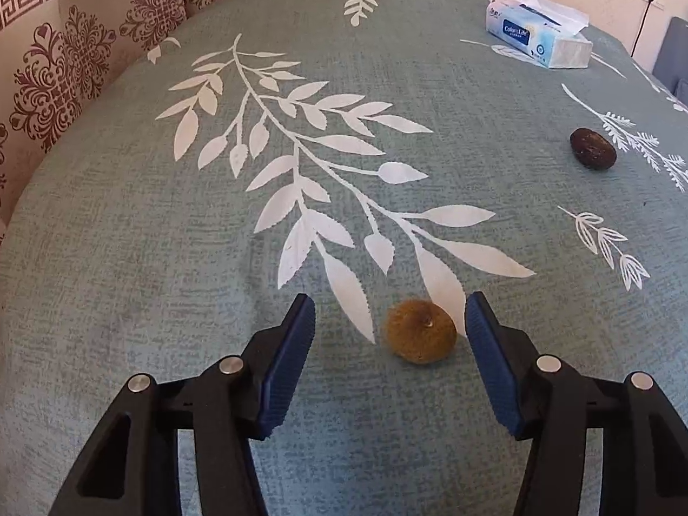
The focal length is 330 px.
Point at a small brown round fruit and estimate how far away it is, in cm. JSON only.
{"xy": [420, 330], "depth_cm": 11.6}
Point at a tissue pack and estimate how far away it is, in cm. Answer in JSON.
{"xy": [539, 38], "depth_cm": 32.7}
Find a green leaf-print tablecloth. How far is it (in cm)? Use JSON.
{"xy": [123, 290], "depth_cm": 12.3}
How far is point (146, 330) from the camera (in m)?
0.11
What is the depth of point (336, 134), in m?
0.22
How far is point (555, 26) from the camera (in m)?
0.32
